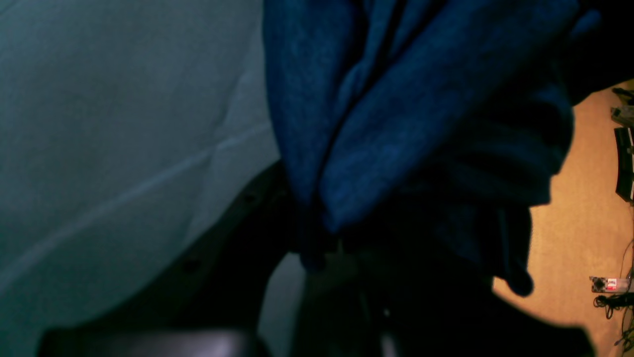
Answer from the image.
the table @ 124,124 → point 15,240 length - 6cm
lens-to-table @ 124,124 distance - 11cm
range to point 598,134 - 136cm
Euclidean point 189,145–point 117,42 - 5cm
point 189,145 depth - 12cm
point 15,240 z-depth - 10cm
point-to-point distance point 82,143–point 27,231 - 4cm
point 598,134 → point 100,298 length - 198cm
